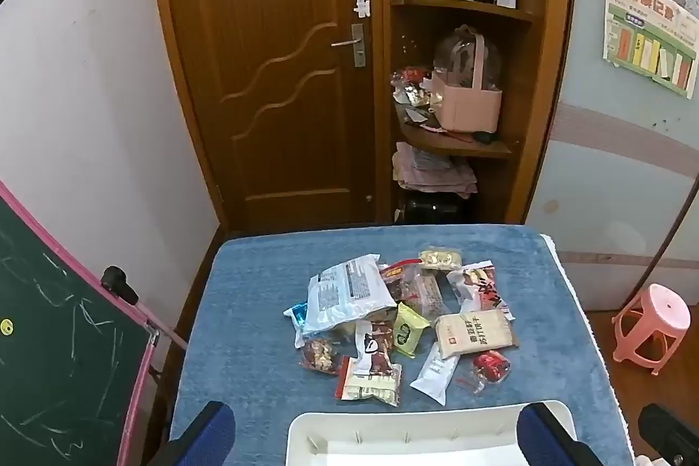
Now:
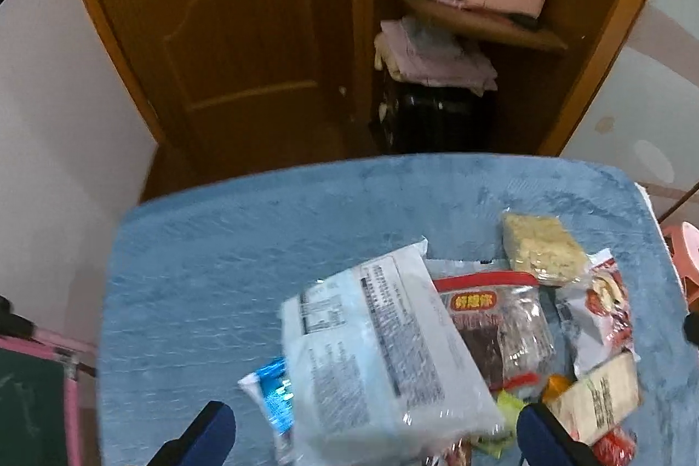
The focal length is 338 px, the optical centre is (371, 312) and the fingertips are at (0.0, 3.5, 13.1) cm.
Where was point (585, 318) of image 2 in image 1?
[465, 290]
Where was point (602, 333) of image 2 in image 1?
[472, 294]
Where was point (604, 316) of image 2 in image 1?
[472, 285]
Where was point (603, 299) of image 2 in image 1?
[472, 277]
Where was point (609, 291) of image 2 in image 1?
[476, 274]
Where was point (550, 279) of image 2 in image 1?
[435, 266]
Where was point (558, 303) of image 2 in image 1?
[452, 287]
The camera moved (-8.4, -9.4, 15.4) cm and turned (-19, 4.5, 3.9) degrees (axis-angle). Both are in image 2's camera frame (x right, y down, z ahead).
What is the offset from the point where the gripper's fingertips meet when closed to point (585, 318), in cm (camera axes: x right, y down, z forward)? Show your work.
Same point in image 1: (465, 290)
Lens distortion: too large to triangulate
Depth by eye ≈ 23.1 cm
Right of the camera ≈ 17.1 cm
Down from the camera ≈ 0.5 cm
Offset = (right, down, depth) - fingertips = (17.1, 0.5, 23.1) - (0.0, 3.5, 13.1) = (17.1, -3.0, 10.0) cm
Would the fingertips close on that exact spot? no
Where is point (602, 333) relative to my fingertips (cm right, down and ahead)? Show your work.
Same point in image 1: (472, 294)
Lens distortion: too large to triangulate
Depth by eye ≈ 22.6 cm
Right of the camera ≈ 18.6 cm
Down from the camera ≈ 1.7 cm
Offset = (right, down, depth) - fingertips = (18.6, 1.7, 22.6) - (0.0, 3.5, 13.1) = (18.6, -1.8, 9.5) cm
Would the fingertips close on that exact spot? no
